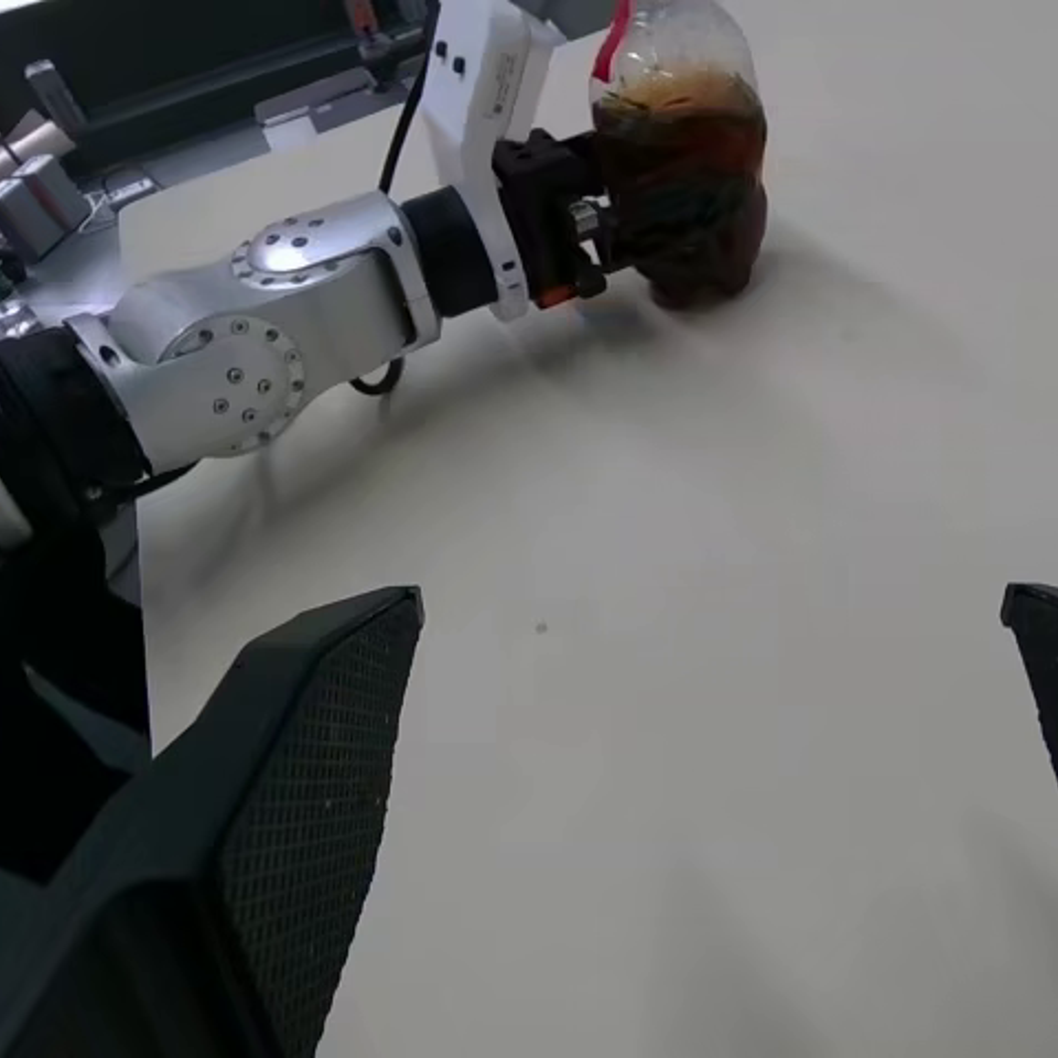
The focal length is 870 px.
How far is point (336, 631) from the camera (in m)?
0.081
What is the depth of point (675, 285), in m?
0.392
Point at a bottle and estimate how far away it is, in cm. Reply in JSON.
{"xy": [673, 93], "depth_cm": 33.3}
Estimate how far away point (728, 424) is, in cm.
34.8
